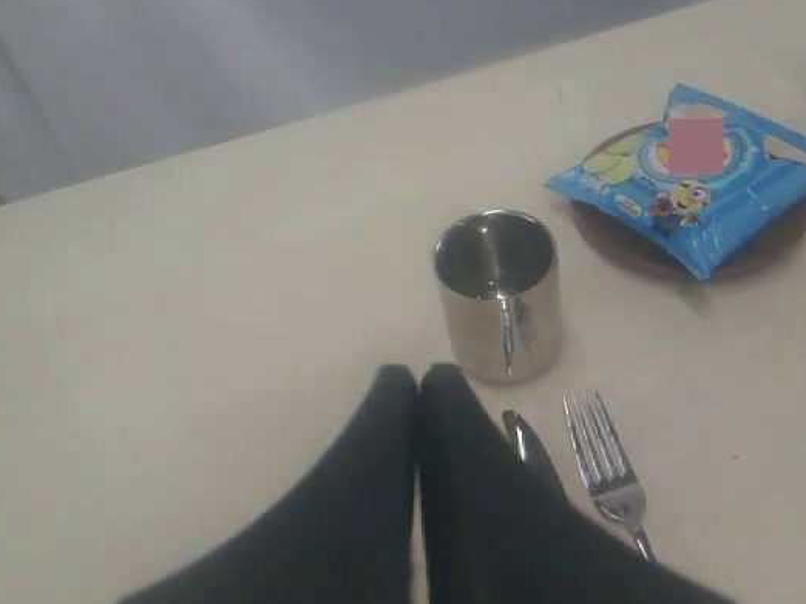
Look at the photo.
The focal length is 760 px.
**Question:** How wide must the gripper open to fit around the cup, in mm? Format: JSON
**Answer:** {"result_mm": 61}

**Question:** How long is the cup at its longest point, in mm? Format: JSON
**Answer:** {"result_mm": 98}

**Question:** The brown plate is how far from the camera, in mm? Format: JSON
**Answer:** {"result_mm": 497}

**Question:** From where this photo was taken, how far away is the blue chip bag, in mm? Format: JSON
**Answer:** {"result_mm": 444}

